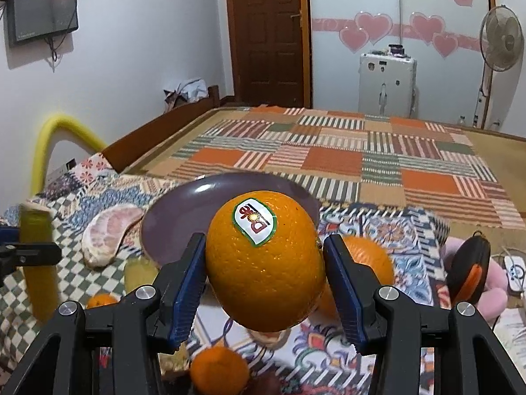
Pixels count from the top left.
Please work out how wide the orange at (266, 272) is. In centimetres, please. Around 4.4 centimetres across.
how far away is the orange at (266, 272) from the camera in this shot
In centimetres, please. Depth: 8.9 centimetres.
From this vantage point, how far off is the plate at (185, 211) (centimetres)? It's roughly 32.2 centimetres from the lens.
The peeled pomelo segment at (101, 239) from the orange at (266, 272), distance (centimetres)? Best guess: 26.1 centimetres.
